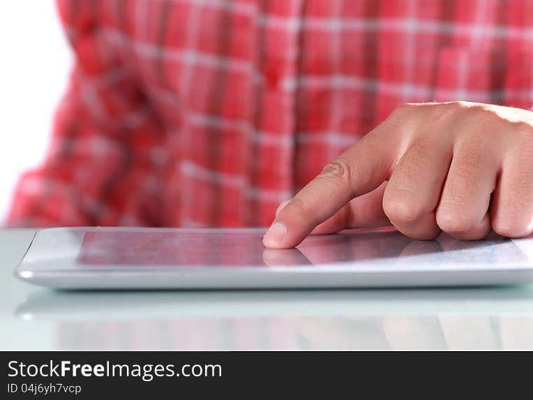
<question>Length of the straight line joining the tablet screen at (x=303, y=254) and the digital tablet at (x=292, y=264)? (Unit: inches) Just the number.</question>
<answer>0.9</answer>
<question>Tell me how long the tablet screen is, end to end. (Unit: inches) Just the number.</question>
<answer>7.7</answer>
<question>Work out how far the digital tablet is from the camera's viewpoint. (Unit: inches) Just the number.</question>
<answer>18.2</answer>
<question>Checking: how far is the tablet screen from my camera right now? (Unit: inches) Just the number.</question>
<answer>19.1</answer>
